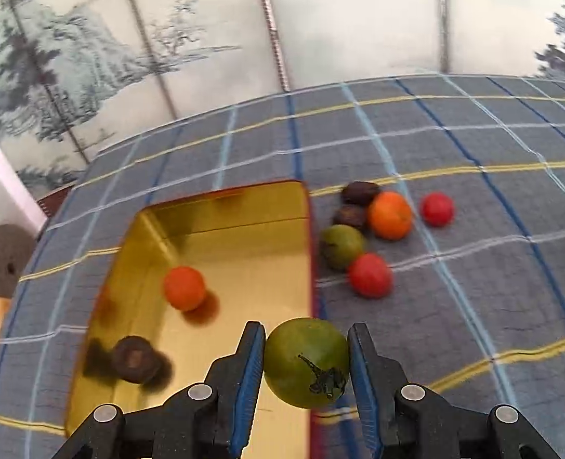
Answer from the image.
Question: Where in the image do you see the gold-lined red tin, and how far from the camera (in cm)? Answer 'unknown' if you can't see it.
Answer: <246, 234>, 31.6 centimetres

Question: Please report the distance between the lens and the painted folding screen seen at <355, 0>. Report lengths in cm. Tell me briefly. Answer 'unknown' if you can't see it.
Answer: Close to 69.2 centimetres.

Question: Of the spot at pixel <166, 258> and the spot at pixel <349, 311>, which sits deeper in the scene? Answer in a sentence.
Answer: The more distant is the spot at pixel <166, 258>.

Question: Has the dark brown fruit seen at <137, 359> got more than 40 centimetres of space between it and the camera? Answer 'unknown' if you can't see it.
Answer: No

